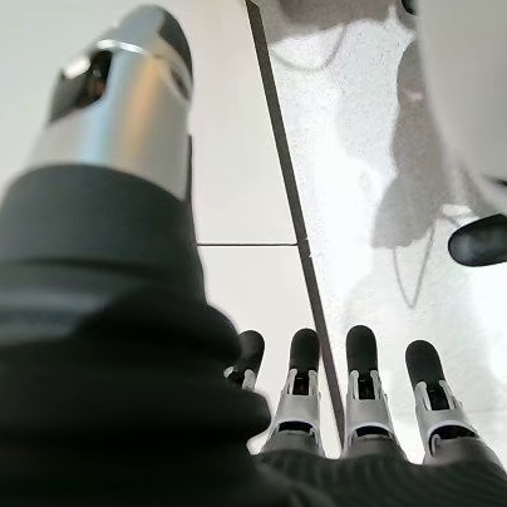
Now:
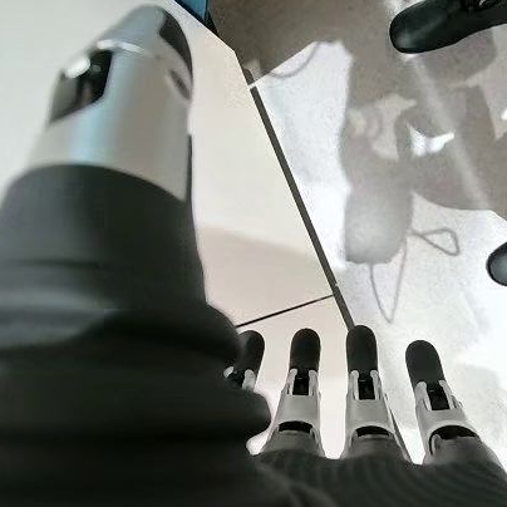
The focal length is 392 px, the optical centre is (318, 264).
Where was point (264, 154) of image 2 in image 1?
[252, 94]
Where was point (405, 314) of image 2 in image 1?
[364, 276]
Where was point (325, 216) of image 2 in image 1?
[307, 169]
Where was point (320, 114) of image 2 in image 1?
[320, 65]
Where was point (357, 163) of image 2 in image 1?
[346, 122]
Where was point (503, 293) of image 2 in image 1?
[457, 271]
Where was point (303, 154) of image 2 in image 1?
[296, 104]
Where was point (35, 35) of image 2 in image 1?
out of view
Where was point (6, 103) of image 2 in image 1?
out of view
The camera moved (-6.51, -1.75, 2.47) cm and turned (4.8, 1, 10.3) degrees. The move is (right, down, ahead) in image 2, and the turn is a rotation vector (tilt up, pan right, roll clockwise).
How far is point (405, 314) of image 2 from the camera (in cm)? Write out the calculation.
Match in image 1: (364, 276)
Lens distortion: small
Without the rotation = (364, 276) rotated by (-4.8, -1, -10.3) degrees = (362, 301)
Parallax in x = 362 - 405 = -43 px
Pixels from centre = 362 - 318 = 44 px
Depth = (focal length × move right - pixels from centre × move ahead) / parallax = (392 × (-6.51) - 44 × 2.47) / (-43) = (-2551.92 - 108.68) / (-43) = -2660.6 / (-43) = 61.9 cm
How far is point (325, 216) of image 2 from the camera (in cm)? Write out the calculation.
Match in image 1: (307, 169)
Lens distortion: small
Without the rotation = (307, 169) rotated by (-4.8, -1, -10.3) degrees = (287, 207)
Parallax in x = 287 - 325 = -38 px
Pixels from centre = 287 - 318 = -31 px
Depth = (focal length × move right - pixels from centre × move ahead) / parallax = (392 × (-6.51) - (-31) × 2.47) / (-38) = (-2551.92 - (-76.57)) / (-38) = -2475.35 / (-38) = 65.1 cm
